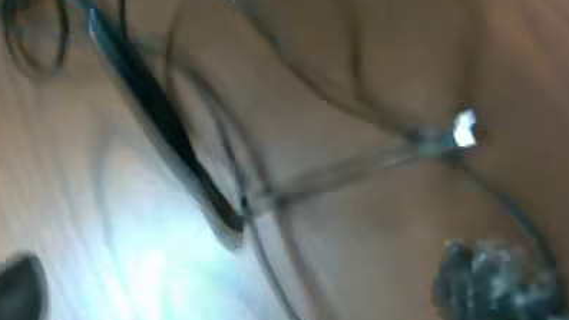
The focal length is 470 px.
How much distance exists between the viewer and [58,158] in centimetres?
30.4

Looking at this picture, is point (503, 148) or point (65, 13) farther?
point (65, 13)

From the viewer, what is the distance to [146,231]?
0.285 meters

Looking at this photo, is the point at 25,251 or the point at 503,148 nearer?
the point at 503,148

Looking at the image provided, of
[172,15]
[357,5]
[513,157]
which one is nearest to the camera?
[513,157]

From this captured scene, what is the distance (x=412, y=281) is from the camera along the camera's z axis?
0.253 meters

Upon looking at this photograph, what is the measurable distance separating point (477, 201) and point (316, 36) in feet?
0.415

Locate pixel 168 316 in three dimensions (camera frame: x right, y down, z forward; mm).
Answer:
(-69, 92, 276)

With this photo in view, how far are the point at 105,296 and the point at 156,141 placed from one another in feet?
0.334

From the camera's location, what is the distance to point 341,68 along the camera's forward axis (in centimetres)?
27.3

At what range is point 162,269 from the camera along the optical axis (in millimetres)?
280

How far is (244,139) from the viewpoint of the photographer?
27.9 cm

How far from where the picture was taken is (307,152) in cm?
27.1

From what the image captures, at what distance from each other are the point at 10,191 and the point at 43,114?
0.194ft

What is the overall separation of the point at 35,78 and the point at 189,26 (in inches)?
4.87

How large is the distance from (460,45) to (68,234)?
0.265 m

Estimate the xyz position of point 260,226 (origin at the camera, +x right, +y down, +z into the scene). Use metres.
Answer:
(-0.015, 0.038, 0.272)

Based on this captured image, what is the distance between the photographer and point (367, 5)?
0.275 meters

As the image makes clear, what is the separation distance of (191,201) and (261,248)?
0.051 meters

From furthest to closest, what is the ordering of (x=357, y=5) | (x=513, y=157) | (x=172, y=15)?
(x=172, y=15)
(x=357, y=5)
(x=513, y=157)

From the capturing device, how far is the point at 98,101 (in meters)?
0.303

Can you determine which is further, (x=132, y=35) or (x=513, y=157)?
(x=132, y=35)

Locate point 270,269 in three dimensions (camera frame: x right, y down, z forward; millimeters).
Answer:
(-9, 61, 268)
